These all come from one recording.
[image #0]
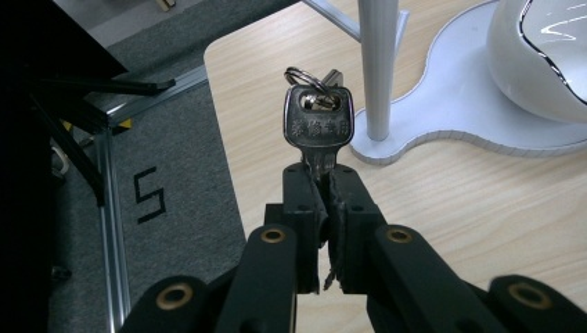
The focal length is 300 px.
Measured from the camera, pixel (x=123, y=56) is 57 inches away.
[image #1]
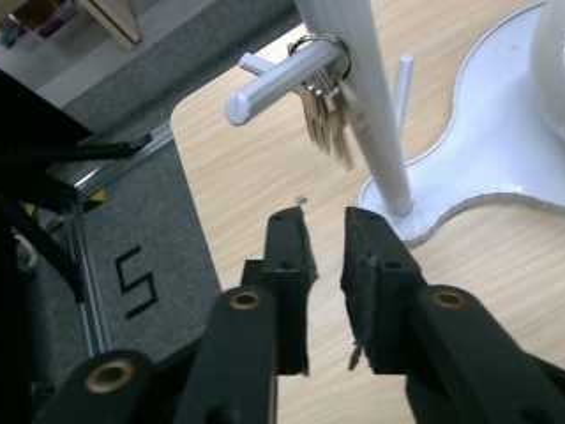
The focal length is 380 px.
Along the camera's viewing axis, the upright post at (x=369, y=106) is 6 inches out.
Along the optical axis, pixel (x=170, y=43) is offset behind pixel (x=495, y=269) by 48 inches.
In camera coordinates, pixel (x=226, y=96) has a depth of 15 inches.
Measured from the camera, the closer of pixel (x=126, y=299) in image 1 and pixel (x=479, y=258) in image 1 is pixel (x=479, y=258) in image 1.
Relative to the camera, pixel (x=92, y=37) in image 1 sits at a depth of 66 inches.
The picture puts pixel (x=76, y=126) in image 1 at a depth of 46 inches.
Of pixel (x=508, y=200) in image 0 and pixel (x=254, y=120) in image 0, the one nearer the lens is pixel (x=508, y=200) in image 0.
